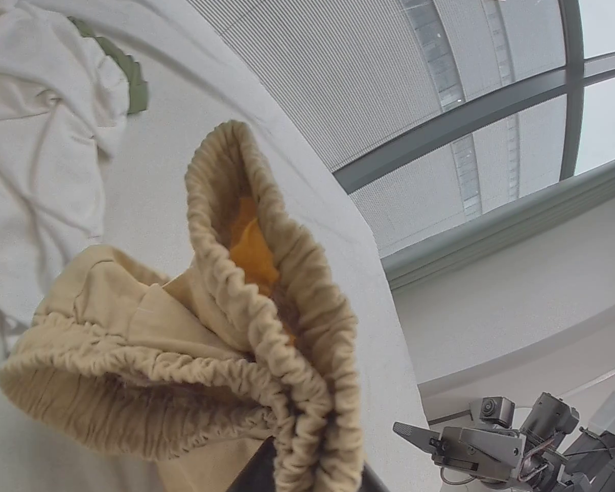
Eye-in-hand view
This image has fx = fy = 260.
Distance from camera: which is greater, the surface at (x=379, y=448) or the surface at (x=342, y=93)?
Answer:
surface at (x=342, y=93)
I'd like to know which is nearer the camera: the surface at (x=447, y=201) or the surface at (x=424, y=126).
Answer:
surface at (x=424, y=126)
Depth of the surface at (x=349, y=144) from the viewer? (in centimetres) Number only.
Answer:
138
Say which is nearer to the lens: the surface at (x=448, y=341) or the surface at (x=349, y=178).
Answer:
surface at (x=349, y=178)
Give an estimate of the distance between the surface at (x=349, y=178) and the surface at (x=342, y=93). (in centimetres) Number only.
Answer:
44
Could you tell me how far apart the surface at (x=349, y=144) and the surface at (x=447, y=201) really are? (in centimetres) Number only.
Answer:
74
